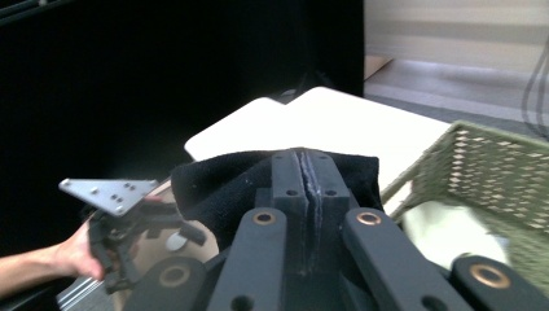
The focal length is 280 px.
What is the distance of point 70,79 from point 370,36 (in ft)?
4.903

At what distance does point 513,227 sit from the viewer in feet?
1.083

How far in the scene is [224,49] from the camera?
4.297ft

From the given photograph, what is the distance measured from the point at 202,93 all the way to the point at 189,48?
21.0 cm

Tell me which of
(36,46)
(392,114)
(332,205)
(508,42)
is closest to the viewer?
(332,205)

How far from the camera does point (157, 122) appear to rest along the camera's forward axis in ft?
4.135

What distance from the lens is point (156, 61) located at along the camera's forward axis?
115.8 centimetres

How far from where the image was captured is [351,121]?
1.923ft

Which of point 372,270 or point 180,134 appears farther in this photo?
point 180,134

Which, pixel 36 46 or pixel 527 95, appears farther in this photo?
pixel 527 95

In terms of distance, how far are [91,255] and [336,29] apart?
53.38 inches

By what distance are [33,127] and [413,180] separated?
124.6 centimetres

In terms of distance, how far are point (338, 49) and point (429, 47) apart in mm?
470

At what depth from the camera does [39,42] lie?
933 mm

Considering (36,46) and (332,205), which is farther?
(36,46)

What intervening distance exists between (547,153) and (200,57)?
1.231 meters

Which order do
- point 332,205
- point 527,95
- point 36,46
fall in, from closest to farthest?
point 332,205 → point 36,46 → point 527,95

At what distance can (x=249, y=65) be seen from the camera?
1418mm

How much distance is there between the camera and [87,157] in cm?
115.1

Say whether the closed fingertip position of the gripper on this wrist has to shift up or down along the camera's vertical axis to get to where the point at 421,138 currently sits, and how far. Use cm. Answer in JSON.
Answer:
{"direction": "up", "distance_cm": 3.9}

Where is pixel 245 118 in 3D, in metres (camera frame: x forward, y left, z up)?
(0.604, 0.060, 0.079)

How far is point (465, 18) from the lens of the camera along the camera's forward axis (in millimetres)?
1244

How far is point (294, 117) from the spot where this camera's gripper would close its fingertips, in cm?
43.1

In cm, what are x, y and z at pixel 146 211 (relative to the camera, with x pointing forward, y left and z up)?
(35.9, 16.2, -7.2)

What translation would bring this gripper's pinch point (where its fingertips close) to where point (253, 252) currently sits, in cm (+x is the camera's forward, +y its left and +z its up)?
(-5.3, 1.3, -1.2)

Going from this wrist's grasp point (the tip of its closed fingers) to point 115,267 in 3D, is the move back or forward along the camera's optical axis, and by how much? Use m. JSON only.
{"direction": "forward", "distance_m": 0.199}

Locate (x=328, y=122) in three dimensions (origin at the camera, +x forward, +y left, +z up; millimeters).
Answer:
(607, -119, 71)
